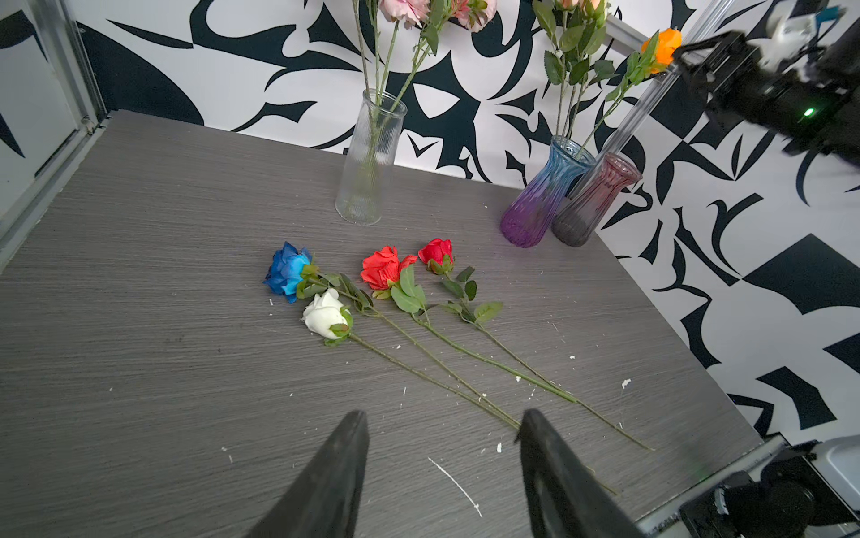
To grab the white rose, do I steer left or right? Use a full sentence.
Relative to my fingers, the white rose is on my left.
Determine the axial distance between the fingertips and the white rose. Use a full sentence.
To be level with the white rose, the gripper must still advance 242 millimetres.
